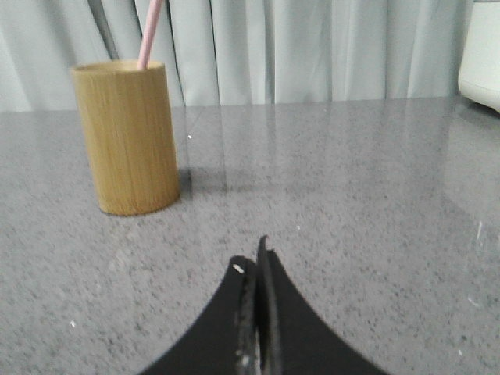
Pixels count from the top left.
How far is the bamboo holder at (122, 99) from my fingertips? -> 251 mm
